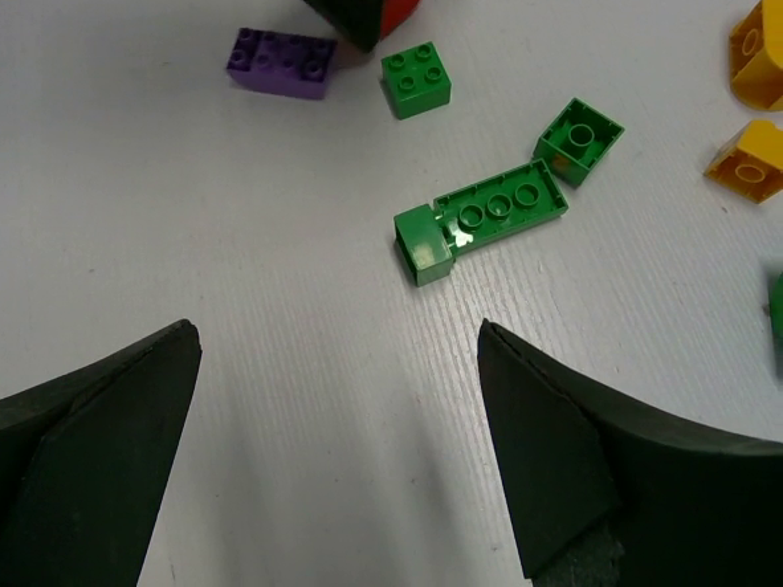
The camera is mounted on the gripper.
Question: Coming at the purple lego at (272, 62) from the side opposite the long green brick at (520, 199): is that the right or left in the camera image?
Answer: left

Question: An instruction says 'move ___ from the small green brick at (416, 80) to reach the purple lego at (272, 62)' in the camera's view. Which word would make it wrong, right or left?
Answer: right

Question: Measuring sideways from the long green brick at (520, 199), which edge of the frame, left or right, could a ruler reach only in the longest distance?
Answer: left

